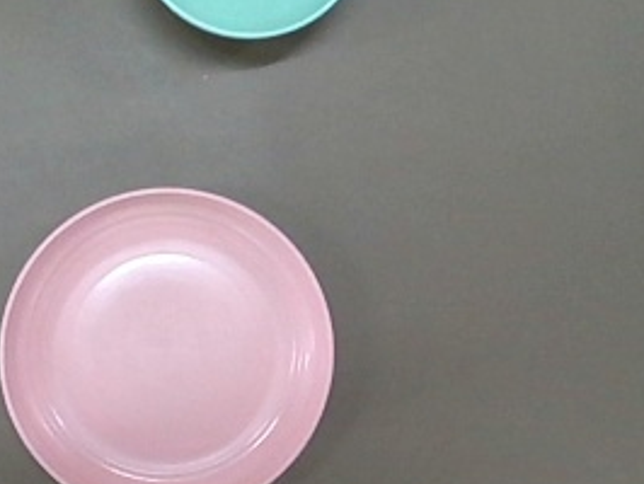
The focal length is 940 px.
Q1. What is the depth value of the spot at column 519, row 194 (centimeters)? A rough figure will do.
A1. 61 cm

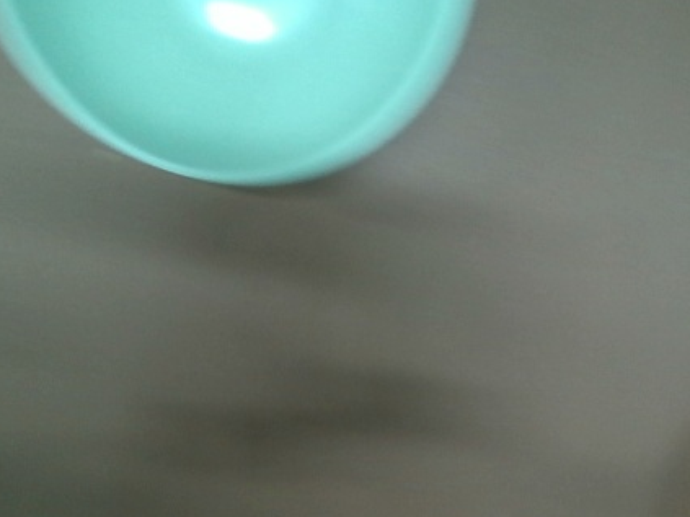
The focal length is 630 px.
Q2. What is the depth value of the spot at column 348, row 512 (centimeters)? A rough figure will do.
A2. 28 cm

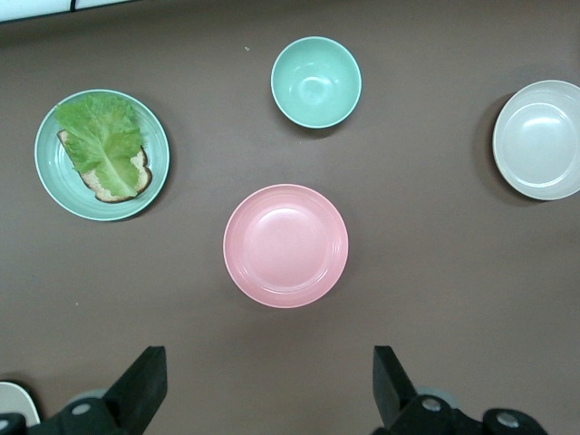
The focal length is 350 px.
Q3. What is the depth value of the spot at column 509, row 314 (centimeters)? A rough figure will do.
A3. 61 cm

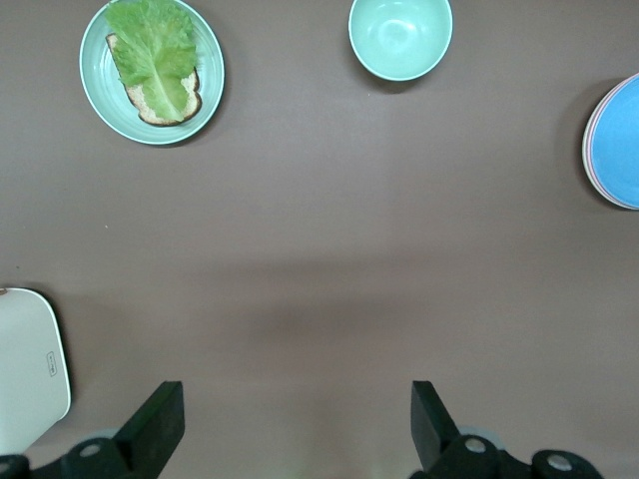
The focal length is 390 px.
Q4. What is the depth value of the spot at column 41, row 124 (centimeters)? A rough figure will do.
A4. 56 cm

